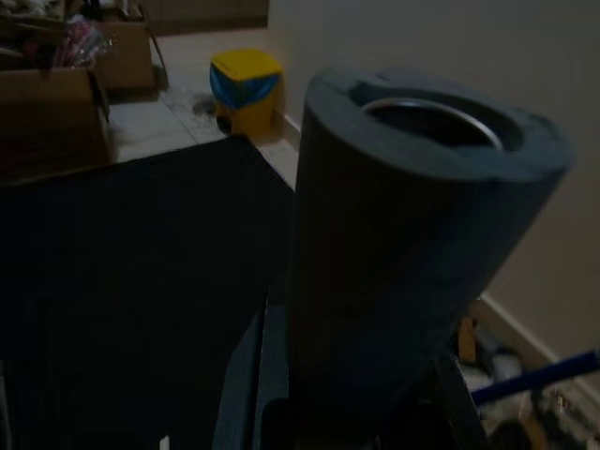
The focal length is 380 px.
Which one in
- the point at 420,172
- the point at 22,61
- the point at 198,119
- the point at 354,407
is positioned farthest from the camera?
the point at 198,119

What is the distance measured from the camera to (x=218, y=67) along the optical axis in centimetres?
127.1

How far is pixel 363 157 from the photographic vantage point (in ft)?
0.141

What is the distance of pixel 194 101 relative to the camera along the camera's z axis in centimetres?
152.3

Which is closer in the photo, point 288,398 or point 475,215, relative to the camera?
point 475,215

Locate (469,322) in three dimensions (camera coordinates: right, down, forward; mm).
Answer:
(432, 258, 981)

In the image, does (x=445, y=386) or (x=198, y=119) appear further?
(x=198, y=119)

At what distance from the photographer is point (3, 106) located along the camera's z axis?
0.948m

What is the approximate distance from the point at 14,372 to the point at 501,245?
979 mm

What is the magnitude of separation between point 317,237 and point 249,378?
32 mm

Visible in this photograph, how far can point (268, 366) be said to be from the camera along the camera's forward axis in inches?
2.71

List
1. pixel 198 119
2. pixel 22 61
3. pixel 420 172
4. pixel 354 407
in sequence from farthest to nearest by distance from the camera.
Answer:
pixel 198 119, pixel 22 61, pixel 354 407, pixel 420 172

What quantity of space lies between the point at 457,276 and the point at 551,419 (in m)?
1.041

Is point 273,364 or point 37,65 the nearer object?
point 273,364

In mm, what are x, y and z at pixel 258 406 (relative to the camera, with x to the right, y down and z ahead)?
(-7, 31, 63)

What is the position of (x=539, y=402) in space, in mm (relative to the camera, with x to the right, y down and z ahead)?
(535, 407, 849)

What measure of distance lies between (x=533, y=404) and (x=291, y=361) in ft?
3.333

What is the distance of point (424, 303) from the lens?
0.051 metres

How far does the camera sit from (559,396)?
0.854 m

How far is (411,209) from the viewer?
0.043 meters

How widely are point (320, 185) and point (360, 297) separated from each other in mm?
16

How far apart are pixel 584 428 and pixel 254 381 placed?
42.09 inches

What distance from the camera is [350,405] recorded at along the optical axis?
6.3 cm
